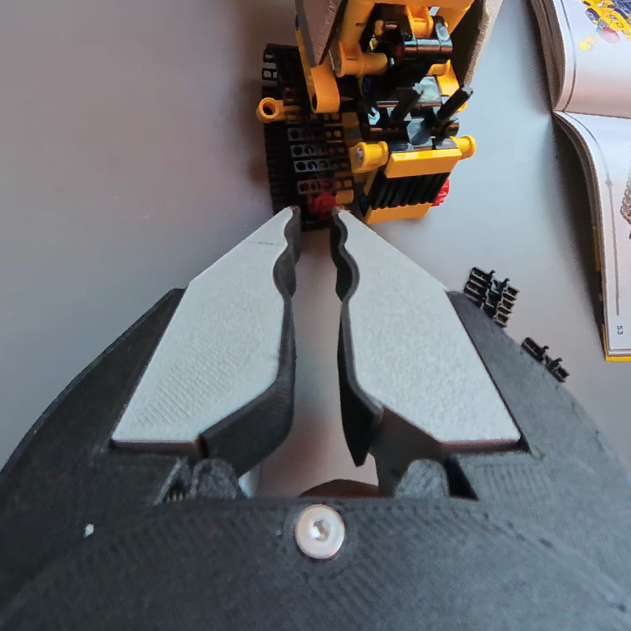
Input: Please report the distance between the lens and the spot at (44,165). I need it in centimeters.
Output: About 14.7 centimeters
Input: Camera-wise, the black track at (294,143) or the spot at (351,343), which is closer?
Output: The spot at (351,343)
Input: Tell me the distance from the camera to the vehicle at (399,59). I need it in centimeters.
Output: About 11.2 centimeters
Input: Distance from camera to the spot at (269,241) minus distance to the spot at (413,375): what is it, in centimeters?
Output: About 3.3 centimeters
Input: does the spot at (206,135) sit closer to the lens than the spot at (447,426) does
Output: No
Input: Calculate the distance from the spot at (44,165) to the spot at (351,343). I need it in centimeters.
Output: About 14.1 centimeters
Input: Checking: how far is the spot at (598,422) from my camera right now, in centimeters?
Output: About 16.8 centimeters
Input: I need the actual distance from the vehicle at (399,59) to the black track at (294,143), not the on-screen one. I need it in centimeters.
Output: About 5.0 centimeters
